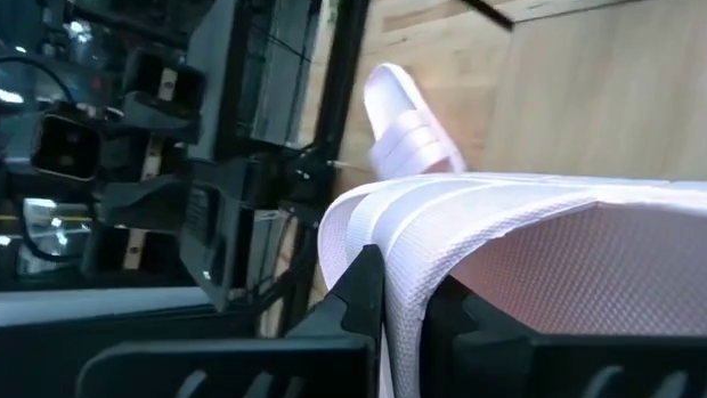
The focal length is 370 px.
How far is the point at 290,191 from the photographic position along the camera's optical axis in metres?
0.617

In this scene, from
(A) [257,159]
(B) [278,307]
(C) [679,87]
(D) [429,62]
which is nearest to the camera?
(C) [679,87]

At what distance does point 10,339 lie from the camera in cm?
279.2

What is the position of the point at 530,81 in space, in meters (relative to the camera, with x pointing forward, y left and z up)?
(0.313, -0.152, 0.101)

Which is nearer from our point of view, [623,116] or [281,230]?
[623,116]

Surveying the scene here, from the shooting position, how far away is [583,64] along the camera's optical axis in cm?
27.7

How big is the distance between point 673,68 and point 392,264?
0.854 feet

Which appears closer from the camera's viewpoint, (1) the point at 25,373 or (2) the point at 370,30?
(2) the point at 370,30

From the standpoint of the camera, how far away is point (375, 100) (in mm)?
511

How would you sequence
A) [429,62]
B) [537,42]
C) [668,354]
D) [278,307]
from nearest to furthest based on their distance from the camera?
[668,354], [537,42], [429,62], [278,307]

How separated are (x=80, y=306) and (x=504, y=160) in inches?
149.77

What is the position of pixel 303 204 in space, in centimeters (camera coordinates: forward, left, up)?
(65.8, 8.8, -1.0)

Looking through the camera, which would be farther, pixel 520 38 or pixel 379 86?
pixel 379 86

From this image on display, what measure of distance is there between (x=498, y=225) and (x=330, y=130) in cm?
59.6

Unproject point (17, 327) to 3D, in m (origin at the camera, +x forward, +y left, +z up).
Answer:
(2.801, 2.533, -0.972)

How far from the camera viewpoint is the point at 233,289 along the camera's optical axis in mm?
921

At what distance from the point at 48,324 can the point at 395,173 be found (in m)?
3.597

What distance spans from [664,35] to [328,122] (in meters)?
0.492

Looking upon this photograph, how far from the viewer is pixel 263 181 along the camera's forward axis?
57.6 cm

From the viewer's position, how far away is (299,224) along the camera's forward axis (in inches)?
27.76

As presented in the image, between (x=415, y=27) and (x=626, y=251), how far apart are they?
479 mm

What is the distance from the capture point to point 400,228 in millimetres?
93

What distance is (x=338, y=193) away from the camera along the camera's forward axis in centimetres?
63.7
